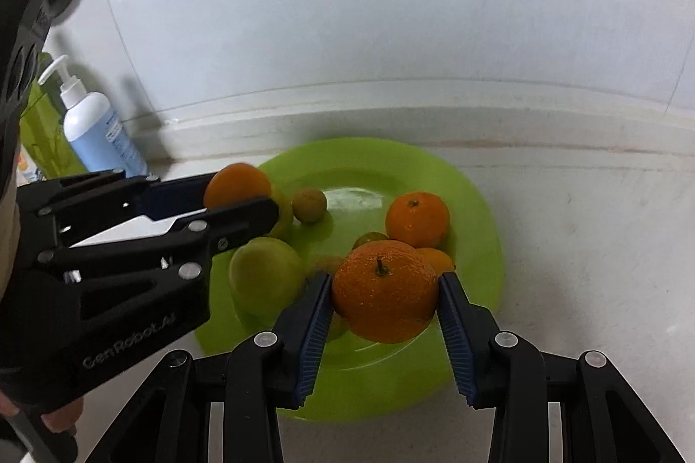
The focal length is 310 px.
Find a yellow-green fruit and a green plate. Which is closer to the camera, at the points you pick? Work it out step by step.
Yellow-green fruit: pixel (311, 201), depth ≈ 22.0 cm
Green plate: pixel (365, 379), depth ≈ 14.9 cm
Comparison: 14.9 < 22.0
Closer to the camera: green plate
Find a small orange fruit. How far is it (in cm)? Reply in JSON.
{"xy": [241, 182], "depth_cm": 13.8}
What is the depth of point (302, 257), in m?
0.215
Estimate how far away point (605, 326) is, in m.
0.163
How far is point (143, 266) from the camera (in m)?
0.076
